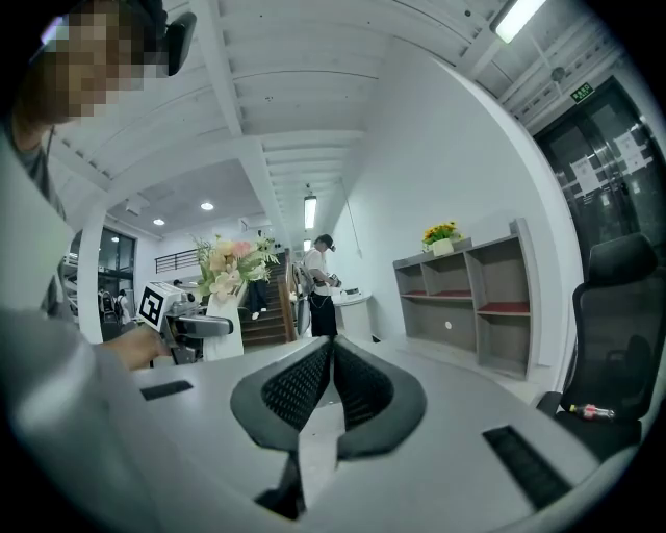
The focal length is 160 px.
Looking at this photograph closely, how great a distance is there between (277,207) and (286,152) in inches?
38.23

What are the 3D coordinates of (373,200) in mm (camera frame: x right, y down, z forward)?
(381, -606, 1429)

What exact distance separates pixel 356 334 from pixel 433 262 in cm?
105.4

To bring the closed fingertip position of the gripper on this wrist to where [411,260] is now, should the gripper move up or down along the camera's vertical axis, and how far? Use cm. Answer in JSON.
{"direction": "up", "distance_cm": 7.0}

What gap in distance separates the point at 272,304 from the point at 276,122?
103.03 inches

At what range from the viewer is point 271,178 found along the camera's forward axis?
1.866m

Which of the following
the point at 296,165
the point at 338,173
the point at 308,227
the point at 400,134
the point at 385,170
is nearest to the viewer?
the point at 400,134

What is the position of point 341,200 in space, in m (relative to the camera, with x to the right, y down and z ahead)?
(0.126, -0.958, 2.294)

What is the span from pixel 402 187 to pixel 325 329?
5.428 ft

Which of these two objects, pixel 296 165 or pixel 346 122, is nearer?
pixel 346 122

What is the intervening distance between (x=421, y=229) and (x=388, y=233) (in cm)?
39.8

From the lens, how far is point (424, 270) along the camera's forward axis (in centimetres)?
76.6

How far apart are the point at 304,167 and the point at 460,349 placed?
91.00 inches

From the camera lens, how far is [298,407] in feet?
0.226

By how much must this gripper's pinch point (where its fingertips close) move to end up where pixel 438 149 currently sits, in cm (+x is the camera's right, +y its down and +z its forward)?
(55.7, -65.0, 51.8)

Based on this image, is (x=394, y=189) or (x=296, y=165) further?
(x=296, y=165)

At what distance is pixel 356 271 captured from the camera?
219.6 centimetres

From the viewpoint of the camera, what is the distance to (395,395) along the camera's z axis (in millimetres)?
49

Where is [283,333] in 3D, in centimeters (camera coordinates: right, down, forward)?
(-88.1, 124.3, 256.3)

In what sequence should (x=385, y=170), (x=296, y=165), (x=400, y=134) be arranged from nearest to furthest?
1. (x=400, y=134)
2. (x=385, y=170)
3. (x=296, y=165)

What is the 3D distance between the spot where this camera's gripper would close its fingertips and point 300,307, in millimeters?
1963

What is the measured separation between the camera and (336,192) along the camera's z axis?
2445 mm

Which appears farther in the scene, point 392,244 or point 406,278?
point 392,244

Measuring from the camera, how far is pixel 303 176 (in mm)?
1991

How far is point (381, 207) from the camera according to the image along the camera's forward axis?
131.8 centimetres

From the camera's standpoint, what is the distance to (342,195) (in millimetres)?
2199

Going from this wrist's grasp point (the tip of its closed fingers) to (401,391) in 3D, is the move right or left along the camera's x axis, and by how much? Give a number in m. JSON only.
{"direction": "right", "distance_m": 0.034}
